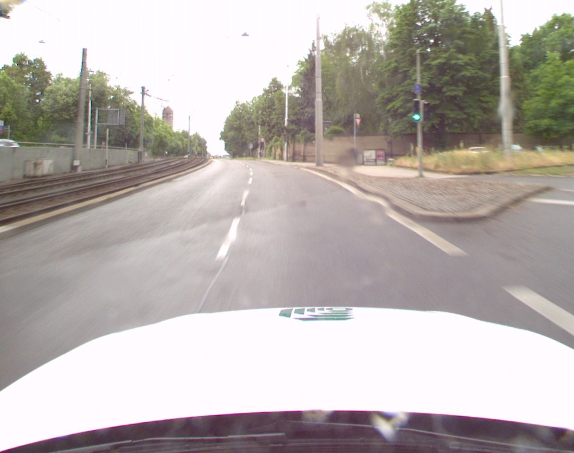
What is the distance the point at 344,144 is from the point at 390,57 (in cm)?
956

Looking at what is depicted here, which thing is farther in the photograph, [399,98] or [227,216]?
[399,98]

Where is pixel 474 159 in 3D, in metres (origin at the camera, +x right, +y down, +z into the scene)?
(8.44, -2.90, 19.66)

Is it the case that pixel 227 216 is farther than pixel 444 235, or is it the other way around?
pixel 227 216

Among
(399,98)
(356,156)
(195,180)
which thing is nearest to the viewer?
(195,180)

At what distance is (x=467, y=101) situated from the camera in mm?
35327

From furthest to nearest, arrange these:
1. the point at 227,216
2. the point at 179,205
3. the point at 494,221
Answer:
1. the point at 179,205
2. the point at 227,216
3. the point at 494,221

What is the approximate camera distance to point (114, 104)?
72.6m

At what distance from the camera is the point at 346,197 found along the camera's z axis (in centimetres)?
1160

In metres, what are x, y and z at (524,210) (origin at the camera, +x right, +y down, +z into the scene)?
(4.70, -0.30, 8.78)

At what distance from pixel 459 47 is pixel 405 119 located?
292 inches

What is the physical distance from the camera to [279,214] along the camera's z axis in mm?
9290

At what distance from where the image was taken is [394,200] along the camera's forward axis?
9.91 m

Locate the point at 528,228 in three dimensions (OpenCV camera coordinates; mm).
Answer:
(3861, 33, 7132)

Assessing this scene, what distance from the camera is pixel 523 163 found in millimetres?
19906

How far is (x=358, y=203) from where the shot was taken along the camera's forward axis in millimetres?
10452

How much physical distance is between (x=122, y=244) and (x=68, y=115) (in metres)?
65.0

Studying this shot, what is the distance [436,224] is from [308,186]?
690 centimetres

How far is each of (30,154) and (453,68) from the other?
98.4 feet

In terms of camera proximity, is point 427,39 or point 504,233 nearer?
point 504,233

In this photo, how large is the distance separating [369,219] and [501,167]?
35.7 ft

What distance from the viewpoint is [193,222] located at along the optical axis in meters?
8.71

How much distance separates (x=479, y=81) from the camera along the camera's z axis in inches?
1431
